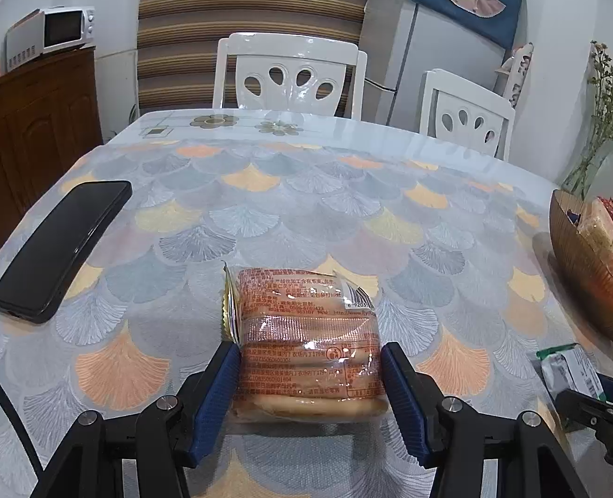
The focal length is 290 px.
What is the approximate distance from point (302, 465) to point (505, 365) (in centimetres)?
14.8

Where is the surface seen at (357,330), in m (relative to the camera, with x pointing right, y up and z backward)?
(0.023, -0.036, -0.123)

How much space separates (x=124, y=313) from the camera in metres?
0.143

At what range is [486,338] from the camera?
6.50 inches

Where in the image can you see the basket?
(592, 283)

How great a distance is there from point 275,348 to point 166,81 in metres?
1.780

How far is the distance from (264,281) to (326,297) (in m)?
0.030

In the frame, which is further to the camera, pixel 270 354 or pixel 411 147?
pixel 411 147

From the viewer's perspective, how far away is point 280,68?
0.593 metres

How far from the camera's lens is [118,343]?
12.7 centimetres

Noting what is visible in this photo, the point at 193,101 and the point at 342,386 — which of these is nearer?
the point at 342,386

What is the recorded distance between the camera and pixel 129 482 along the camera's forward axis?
0.076 meters

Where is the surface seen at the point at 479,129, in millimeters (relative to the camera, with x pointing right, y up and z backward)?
(510, 366, -690)

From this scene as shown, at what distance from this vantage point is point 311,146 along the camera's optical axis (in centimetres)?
38.3

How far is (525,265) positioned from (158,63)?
1834 mm

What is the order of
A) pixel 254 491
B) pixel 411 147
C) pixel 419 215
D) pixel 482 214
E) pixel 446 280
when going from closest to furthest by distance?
1. pixel 254 491
2. pixel 446 280
3. pixel 419 215
4. pixel 482 214
5. pixel 411 147

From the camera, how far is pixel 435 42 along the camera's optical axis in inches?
32.87

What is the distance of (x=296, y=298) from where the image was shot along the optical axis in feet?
0.422

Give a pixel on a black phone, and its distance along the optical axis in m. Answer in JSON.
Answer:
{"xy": [63, 246], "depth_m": 0.163}

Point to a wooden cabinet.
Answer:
(7, 147)
